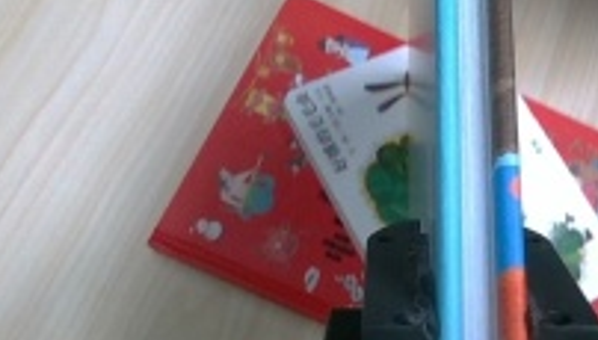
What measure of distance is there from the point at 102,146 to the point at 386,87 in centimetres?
16.0

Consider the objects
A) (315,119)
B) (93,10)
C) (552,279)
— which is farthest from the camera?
(93,10)

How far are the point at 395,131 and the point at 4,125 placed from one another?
0.211 m

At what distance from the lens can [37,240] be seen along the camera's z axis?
353 mm

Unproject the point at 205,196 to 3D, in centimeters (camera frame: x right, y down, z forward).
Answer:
(-4.8, 1.5, 35.3)

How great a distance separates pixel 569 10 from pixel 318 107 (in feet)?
0.630

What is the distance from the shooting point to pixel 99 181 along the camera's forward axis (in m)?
0.366

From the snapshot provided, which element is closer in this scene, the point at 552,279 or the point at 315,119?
the point at 552,279

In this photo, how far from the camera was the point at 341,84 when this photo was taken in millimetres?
368

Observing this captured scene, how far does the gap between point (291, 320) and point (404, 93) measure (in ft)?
0.465

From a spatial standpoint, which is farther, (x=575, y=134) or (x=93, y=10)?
(x=93, y=10)

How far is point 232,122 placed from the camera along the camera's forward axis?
0.370 metres

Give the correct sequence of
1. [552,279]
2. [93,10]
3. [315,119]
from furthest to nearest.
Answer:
[93,10] > [315,119] > [552,279]

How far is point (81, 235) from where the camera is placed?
355 mm

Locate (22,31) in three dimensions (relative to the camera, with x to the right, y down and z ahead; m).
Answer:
(-0.153, -0.077, 0.398)

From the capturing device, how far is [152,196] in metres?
0.364

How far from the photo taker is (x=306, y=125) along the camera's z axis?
0.357m

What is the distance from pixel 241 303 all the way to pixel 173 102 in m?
0.123

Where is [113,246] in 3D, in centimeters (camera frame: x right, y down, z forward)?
(-9.5, 4.1, 35.3)

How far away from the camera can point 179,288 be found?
0.345 meters

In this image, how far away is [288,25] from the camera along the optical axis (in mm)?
394

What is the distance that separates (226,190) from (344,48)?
112 millimetres
